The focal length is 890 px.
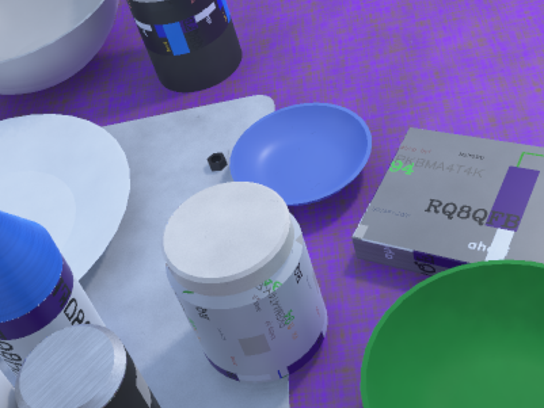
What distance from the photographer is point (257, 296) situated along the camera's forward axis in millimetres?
467

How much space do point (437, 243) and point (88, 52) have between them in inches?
14.37

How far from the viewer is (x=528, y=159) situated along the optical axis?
569mm

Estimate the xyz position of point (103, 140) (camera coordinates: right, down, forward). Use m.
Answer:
(-0.131, -0.050, 0.684)

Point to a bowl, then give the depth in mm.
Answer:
[303, 152], 645 mm

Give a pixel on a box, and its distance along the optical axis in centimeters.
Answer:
(475, 204), 55.4 centimeters

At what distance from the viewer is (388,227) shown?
0.558 meters

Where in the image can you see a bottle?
(8, 274)

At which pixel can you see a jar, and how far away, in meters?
[244, 281], 0.459 meters

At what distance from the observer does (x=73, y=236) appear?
0.638m

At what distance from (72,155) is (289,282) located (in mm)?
287

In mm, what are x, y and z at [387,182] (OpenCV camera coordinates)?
(75, -14, 584)

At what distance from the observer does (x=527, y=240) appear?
1.729ft

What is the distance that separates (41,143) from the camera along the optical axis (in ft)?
2.337

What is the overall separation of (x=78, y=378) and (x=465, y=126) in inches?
13.99

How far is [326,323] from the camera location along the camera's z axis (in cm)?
53.3

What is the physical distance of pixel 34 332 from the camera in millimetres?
489

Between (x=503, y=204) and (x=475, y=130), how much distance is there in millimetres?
94
